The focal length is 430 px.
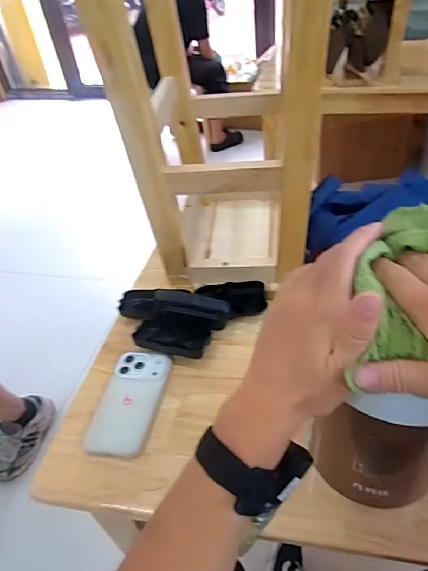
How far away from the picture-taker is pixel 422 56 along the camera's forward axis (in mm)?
1657

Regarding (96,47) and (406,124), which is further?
(406,124)

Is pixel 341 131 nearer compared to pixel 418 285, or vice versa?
pixel 418 285

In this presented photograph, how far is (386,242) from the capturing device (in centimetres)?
32.2

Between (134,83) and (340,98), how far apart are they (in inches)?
46.29

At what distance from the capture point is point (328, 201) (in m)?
0.74

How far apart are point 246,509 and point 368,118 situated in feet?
7.29

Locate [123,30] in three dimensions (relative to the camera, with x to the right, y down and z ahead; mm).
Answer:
(-92, -264, 474)

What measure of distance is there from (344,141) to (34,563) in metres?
2.16

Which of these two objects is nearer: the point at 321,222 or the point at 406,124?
the point at 321,222

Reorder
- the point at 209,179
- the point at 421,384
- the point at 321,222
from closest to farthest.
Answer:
1. the point at 421,384
2. the point at 209,179
3. the point at 321,222

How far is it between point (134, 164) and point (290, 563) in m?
0.91

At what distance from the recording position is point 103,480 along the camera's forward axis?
1.567ft

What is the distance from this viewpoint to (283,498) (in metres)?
0.34

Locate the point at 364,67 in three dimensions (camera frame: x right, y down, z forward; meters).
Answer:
(0.457, -0.651, 1.315)

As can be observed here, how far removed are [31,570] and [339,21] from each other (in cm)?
182.8

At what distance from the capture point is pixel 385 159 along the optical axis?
2322mm

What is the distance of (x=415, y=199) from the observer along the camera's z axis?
2.200ft

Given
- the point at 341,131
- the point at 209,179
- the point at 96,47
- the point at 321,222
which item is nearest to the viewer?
the point at 96,47

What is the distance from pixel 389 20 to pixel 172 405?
1310mm

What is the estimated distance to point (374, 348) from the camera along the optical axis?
0.919 ft

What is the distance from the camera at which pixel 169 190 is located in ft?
1.92

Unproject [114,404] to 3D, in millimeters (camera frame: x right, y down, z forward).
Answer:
(-127, 155, 547)
